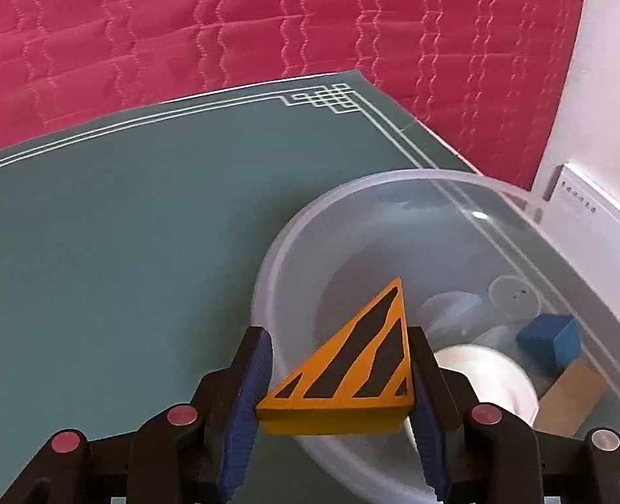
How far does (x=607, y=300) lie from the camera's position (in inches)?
8.36

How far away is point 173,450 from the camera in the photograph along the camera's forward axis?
0.067 metres

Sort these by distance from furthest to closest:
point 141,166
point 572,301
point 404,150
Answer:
point 404,150, point 141,166, point 572,301

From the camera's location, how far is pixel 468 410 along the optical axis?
0.076 m

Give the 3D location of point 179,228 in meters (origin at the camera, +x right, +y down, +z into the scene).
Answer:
(-0.092, -0.015, 0.276)

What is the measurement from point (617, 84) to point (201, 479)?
856 millimetres

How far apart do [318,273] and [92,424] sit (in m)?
0.151

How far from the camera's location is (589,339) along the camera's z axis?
209mm

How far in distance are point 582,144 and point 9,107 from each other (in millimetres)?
972

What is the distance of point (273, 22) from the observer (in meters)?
0.411

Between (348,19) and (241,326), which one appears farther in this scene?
(348,19)

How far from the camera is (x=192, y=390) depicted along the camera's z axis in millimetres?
195

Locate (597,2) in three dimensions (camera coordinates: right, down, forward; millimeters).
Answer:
(537, -467, 515)

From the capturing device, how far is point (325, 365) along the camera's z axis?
103 mm

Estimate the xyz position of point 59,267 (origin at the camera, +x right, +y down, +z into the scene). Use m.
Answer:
(-0.175, 0.013, 0.246)

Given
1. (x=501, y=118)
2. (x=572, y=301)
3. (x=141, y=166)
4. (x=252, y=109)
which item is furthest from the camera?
(x=501, y=118)

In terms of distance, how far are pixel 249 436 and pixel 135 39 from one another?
1.383ft

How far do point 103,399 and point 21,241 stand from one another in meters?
0.163

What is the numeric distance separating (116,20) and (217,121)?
164 mm

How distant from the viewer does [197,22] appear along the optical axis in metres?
0.379

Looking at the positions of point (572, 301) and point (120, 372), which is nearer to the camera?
point (120, 372)

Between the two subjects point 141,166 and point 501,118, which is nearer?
point 141,166

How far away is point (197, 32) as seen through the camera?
0.387 m
